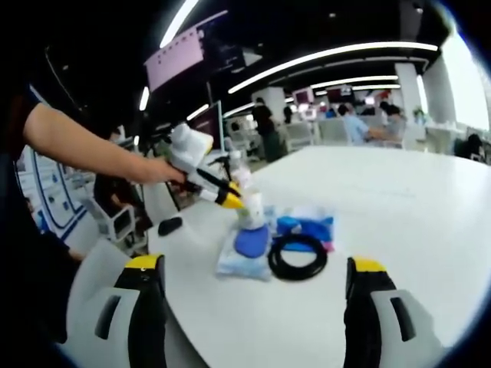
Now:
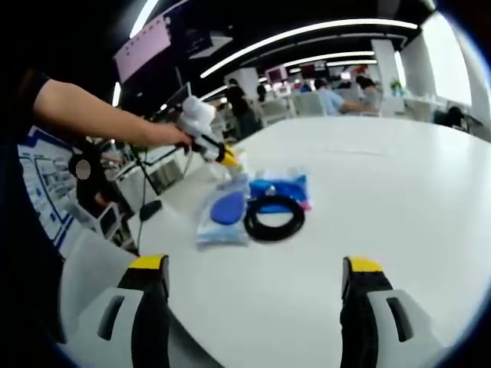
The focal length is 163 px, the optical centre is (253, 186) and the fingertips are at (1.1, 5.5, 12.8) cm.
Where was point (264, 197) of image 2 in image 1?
[289, 234]
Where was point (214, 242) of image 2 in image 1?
[236, 274]
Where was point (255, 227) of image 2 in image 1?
[278, 264]
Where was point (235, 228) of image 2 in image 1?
[259, 262]
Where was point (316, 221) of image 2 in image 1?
[339, 264]
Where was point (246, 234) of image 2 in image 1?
[269, 271]
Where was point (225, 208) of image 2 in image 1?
[249, 240]
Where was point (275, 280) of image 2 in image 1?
[292, 318]
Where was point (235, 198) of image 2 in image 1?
[261, 231]
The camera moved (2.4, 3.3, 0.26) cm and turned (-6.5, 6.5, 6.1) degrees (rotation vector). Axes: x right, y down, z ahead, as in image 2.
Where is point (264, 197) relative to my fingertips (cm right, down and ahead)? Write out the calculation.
Same point in image 1: (289, 234)
Lens distortion: too large to triangulate
Estimated depth ≈ 32.6 cm
Right of the camera = (x - centre x) · depth / focal length = (264 - 253) · 32.6 / 163 = 2.2 cm
Down from the camera = (y - centre y) · depth / focal length = (197 - 186) · 32.6 / 163 = 2.2 cm
Offset = (right, down, depth) - fingertips = (2.2, 2.2, 32.6) - (1.1, 5.5, 12.8) = (1.1, -3.3, 19.8) cm
Would the fingertips close on that exact spot? no
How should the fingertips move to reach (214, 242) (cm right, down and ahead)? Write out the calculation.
Same point in image 1: (236, 274)
Lens distortion: too large to triangulate
Estimated depth ≈ 28.7 cm
Right of the camera ≈ -7.3 cm
Down from the camera ≈ 10.5 cm
Offset = (right, down, depth) - fingertips = (-7.3, 10.5, 28.7) - (1.1, 5.5, 12.8) = (-8.4, 5.0, 15.9) cm
Would the fingertips close on that exact spot? no
